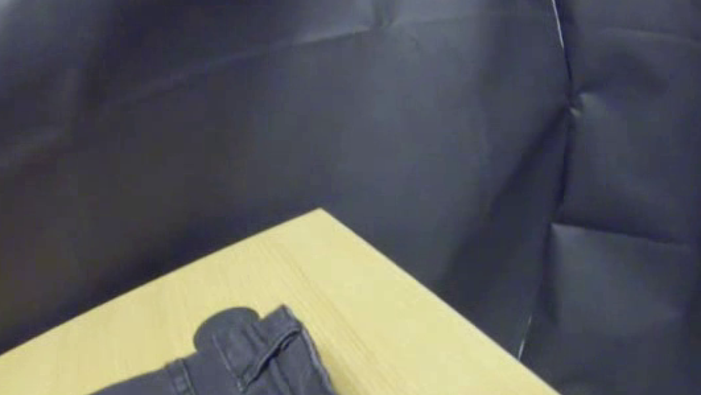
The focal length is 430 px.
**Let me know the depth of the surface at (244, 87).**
16.0 inches

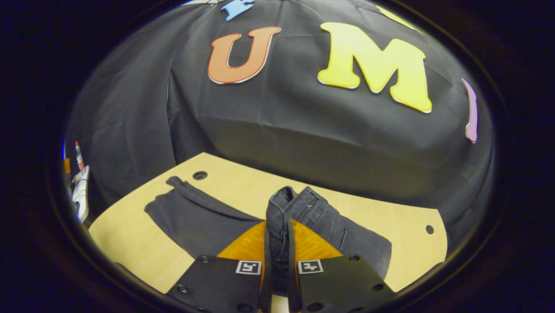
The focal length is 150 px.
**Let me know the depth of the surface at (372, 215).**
12.9 inches

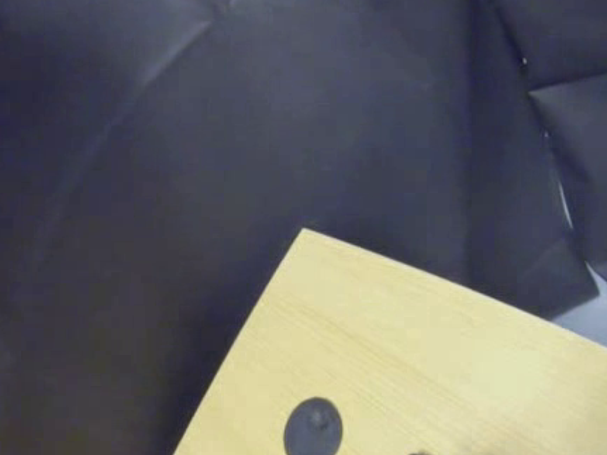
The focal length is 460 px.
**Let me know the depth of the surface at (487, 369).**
9.1 inches

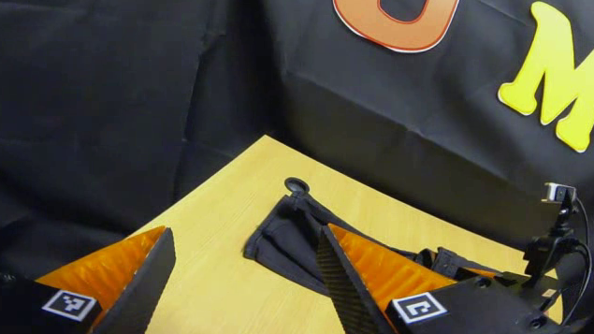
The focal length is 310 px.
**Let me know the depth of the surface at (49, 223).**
25.9 inches

